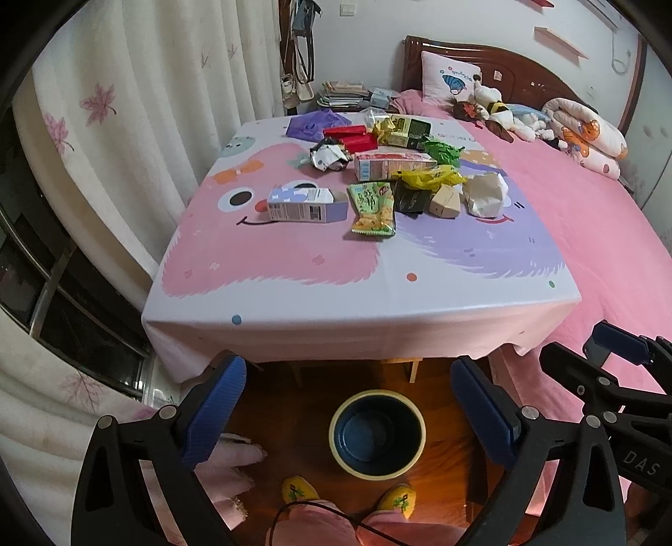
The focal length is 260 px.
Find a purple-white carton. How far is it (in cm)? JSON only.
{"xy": [306, 205], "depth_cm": 33.9}
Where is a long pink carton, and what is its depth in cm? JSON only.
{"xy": [392, 164], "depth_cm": 39.2}
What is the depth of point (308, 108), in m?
1.343
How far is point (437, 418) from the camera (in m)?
0.732
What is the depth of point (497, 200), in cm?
34.4
